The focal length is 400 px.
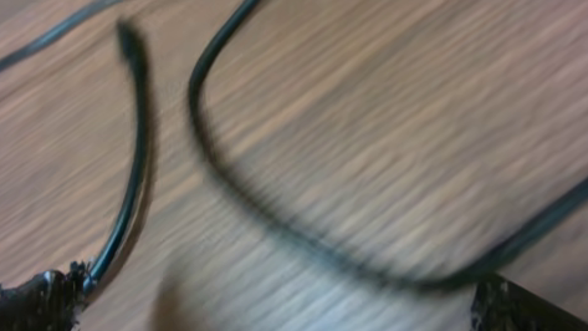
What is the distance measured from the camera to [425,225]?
0.110 metres

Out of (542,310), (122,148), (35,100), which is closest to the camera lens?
(542,310)

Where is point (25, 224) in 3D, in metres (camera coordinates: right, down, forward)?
(-0.102, 0.022, 0.150)

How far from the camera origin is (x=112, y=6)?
18.7cm

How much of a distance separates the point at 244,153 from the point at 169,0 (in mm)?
92

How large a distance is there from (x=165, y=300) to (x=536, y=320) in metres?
0.096

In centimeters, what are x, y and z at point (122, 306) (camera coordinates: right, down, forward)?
(-5.3, 4.4, 12.5)

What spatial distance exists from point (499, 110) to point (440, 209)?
0.112 feet

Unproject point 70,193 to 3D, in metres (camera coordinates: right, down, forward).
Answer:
(-0.085, 0.011, 0.149)

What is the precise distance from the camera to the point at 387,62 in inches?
5.20

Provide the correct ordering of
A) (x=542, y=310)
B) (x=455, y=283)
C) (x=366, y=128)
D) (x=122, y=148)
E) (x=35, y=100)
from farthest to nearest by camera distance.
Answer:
(x=35, y=100) > (x=122, y=148) > (x=366, y=128) > (x=455, y=283) > (x=542, y=310)

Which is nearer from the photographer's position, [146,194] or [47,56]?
[146,194]

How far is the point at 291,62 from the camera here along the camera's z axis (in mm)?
143

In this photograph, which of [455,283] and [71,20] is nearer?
[455,283]

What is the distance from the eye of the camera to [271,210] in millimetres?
124

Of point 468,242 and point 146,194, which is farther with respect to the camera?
point 146,194

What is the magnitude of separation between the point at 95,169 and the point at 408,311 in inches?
4.69

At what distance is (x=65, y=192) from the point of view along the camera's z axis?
15.0 cm

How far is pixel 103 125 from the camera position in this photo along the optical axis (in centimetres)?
15.8

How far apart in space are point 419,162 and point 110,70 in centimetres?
13.4

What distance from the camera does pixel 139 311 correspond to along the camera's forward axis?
123 millimetres

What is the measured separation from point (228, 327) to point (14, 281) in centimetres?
8.5

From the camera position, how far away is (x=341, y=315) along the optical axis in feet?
0.353
